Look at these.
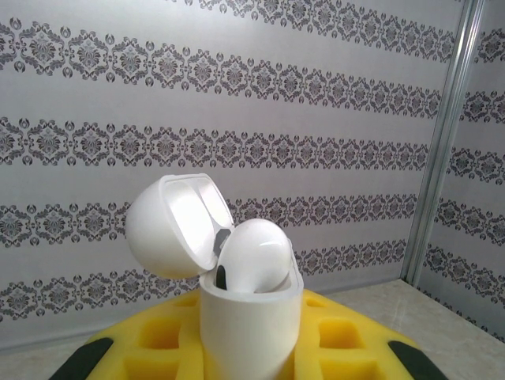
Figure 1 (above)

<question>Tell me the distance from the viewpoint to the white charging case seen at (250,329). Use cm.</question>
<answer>The white charging case seen at (250,329) appears at a camera distance of 6.1 centimetres.</answer>
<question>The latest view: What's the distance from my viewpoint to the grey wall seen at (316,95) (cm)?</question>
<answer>The depth of the grey wall seen at (316,95) is 64.4 centimetres.</answer>
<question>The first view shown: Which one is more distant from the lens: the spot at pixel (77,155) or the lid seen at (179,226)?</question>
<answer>Out of the spot at pixel (77,155) and the lid seen at (179,226), the one further from the camera is the spot at pixel (77,155).</answer>
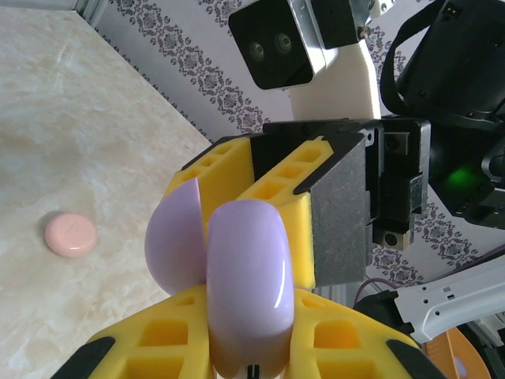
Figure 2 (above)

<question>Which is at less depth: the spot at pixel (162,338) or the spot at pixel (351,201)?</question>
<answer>From the camera's viewpoint, the closer of the spot at pixel (162,338) and the spot at pixel (351,201) is the spot at pixel (162,338).</answer>
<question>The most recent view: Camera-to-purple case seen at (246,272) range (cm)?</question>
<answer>The depth of the purple case seen at (246,272) is 6.6 centimetres.</answer>
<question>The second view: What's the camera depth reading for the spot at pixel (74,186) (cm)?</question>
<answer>The distance between the camera and the spot at pixel (74,186) comes out to 37.4 centimetres.</answer>
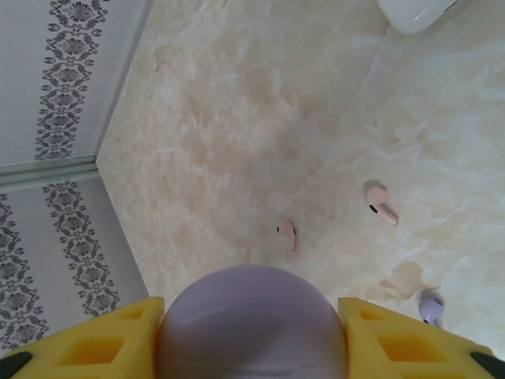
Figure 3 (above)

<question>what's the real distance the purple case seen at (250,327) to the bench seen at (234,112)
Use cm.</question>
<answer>The straight-line distance between the purple case seen at (250,327) and the bench seen at (234,112) is 30.8 centimetres.</answer>
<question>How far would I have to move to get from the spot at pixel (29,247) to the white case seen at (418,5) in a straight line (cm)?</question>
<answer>The distance of the spot at pixel (29,247) from the white case seen at (418,5) is about 73.1 centimetres.</answer>
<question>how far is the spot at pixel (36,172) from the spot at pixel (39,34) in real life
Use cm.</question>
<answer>The real-world distance between the spot at pixel (39,34) and the spot at pixel (36,172) is approximately 34.9 centimetres.</answer>
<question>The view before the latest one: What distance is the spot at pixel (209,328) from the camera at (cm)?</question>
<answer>The spot at pixel (209,328) appears at a camera distance of 6.7 centimetres.</answer>
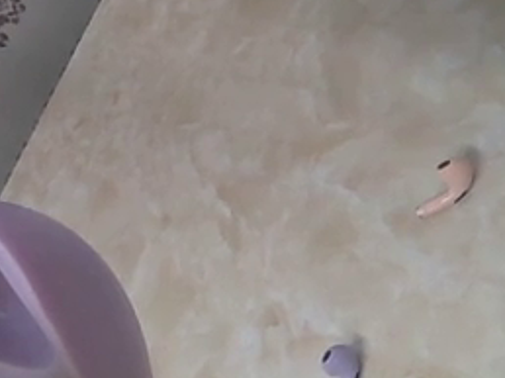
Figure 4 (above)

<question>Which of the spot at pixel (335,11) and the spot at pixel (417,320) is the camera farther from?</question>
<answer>Comparing the spot at pixel (335,11) with the spot at pixel (417,320), the object at greater depth is the spot at pixel (335,11).</answer>
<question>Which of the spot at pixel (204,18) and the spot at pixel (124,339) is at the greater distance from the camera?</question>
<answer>Of the spot at pixel (204,18) and the spot at pixel (124,339), the more remote from the camera is the spot at pixel (204,18).</answer>
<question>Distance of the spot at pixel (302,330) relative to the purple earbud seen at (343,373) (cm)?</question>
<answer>The actual distance between the purple earbud seen at (343,373) and the spot at pixel (302,330) is close to 3.9 centimetres.</answer>
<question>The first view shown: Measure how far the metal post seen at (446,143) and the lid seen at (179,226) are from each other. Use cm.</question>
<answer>distance from the metal post seen at (446,143) to the lid seen at (179,226) is roughly 90.1 centimetres</answer>
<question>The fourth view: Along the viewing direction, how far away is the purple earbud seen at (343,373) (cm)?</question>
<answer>The distance between the lens and the purple earbud seen at (343,373) is 35.5 centimetres.</answer>
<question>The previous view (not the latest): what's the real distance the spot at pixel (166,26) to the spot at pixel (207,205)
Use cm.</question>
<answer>Taking depth into account, the spot at pixel (166,26) and the spot at pixel (207,205) are 23.6 centimetres apart.</answer>
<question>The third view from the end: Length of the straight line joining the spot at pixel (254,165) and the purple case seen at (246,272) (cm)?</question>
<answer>Straight-line distance, the spot at pixel (254,165) to the purple case seen at (246,272): 10.3 centimetres.</answer>
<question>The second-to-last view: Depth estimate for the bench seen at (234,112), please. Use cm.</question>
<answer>By my estimate, the bench seen at (234,112) is 36.2 centimetres from the camera.</answer>
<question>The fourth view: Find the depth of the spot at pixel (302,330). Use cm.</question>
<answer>The spot at pixel (302,330) lies at roughly 38.9 centimetres from the camera.</answer>
